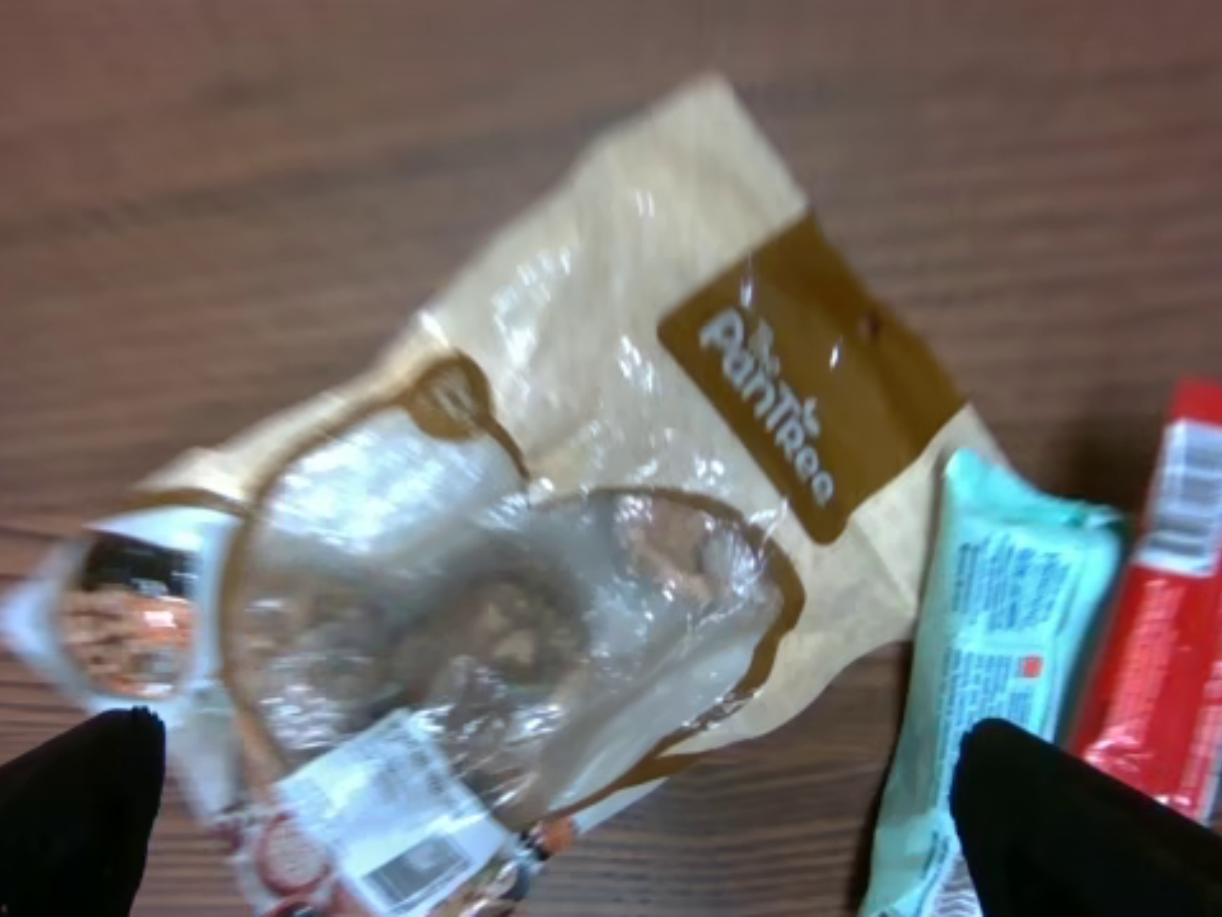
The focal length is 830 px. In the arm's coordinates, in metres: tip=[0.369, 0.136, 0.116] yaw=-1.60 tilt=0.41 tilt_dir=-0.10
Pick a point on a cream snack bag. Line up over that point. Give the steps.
Cream snack bag: pixel (538, 561)
Going straight down, the gripper lands at: (551, 589)
Offset right in the image: about -0.003 m
Offset up in the image: about 0.007 m
Image right, in the arm's axes = (cos(yaw), sin(yaw)) = (cos(-1.60), sin(-1.60)) = (-0.029, -1.000)
Image up, in the arm's axes = (-sin(yaw), cos(yaw)) = (1.000, -0.029)
Move = offset right * image right + offset up * image up = -0.003 * (-0.029, -1.000) + 0.007 * (1.000, -0.029) = (0.007, 0.003) m
Goal = tip + move = (0.369, 0.136) + (0.007, 0.003) = (0.376, 0.139) m
Distance to move = sqrt(0.007^2 + 0.003^2) = 0.008 m
Lined up already (within 0.02 m)? 0.008 < 0.02, so yes
